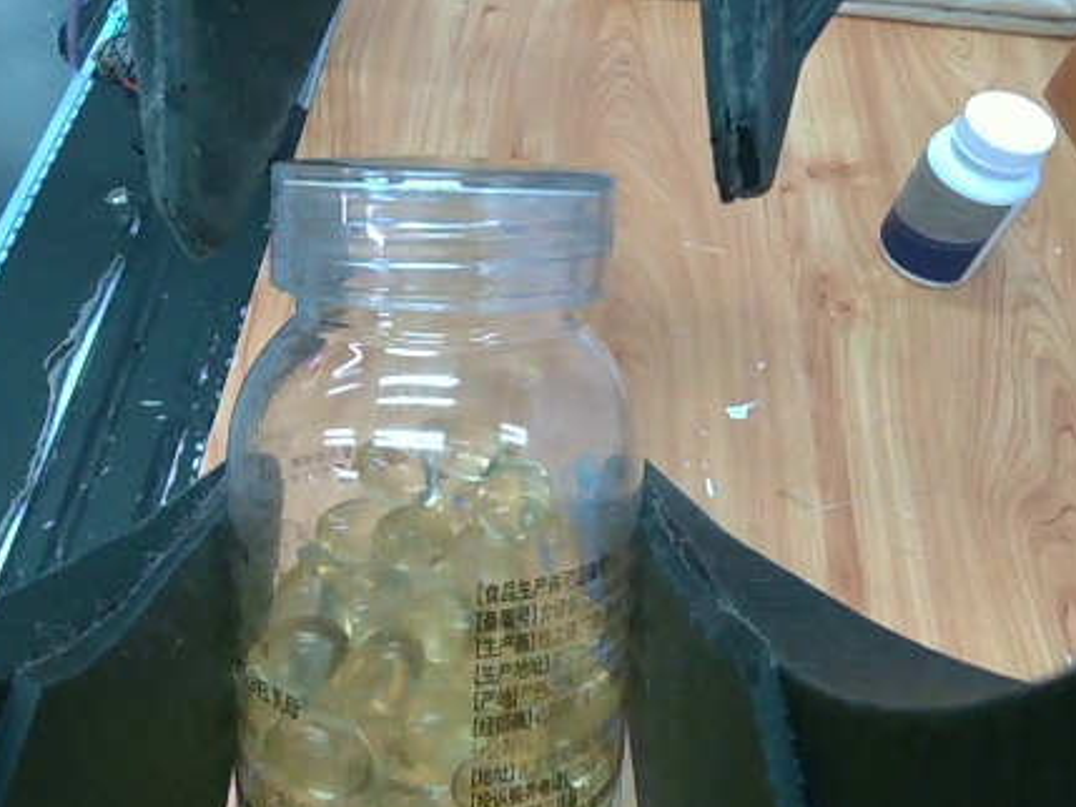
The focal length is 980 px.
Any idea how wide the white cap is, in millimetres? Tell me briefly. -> The white cap: about 37 millimetres.
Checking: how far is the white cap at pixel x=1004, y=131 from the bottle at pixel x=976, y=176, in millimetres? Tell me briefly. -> Straight line: 21 millimetres.
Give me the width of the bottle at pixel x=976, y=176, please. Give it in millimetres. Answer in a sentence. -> It measures about 48 millimetres.
